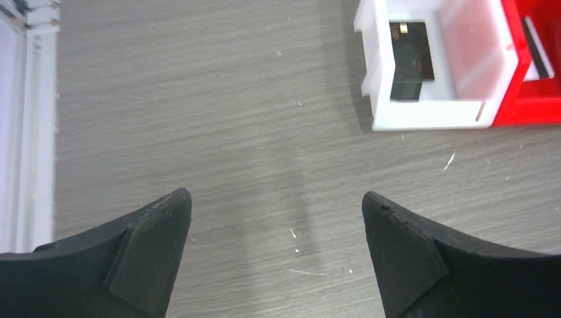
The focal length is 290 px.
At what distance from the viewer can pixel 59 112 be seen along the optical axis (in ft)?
1.07

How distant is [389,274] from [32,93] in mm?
421

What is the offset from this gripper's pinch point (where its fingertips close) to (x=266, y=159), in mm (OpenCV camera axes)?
(-13, -19, 159)

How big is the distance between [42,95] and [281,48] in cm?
28.9

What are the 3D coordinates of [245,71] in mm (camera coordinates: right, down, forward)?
(-41, -106, 337)

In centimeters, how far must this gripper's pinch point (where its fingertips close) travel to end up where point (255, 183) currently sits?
15.4

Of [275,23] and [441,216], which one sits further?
[275,23]

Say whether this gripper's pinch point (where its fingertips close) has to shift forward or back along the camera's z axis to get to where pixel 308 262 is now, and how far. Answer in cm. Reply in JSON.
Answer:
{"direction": "forward", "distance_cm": 13.1}

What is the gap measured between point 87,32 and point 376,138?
377mm

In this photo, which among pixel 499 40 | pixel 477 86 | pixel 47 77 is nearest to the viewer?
pixel 499 40

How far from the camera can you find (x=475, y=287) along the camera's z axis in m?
0.06

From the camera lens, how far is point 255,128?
31.8 centimetres

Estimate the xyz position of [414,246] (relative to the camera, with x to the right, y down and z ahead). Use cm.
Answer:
(4.3, 2.7, 9.1)

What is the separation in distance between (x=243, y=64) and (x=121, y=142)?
164mm

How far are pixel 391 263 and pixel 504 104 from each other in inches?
10.04

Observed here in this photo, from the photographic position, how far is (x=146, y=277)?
0.325ft

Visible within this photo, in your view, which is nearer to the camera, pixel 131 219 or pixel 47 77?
pixel 131 219

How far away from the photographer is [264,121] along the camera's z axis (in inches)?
12.59

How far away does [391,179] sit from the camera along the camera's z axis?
301 mm

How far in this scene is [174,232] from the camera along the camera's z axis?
0.12 m

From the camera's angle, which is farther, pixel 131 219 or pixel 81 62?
pixel 81 62

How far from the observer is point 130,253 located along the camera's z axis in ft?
0.29

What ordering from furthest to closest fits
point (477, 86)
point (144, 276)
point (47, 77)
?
1. point (47, 77)
2. point (477, 86)
3. point (144, 276)

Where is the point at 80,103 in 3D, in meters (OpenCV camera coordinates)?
(-0.233, -0.067, 0.330)

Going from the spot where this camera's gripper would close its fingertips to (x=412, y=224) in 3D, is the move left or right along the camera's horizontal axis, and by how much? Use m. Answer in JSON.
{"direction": "right", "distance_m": 0.047}

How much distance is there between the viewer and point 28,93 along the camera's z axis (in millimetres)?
334

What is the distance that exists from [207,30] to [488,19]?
0.996ft
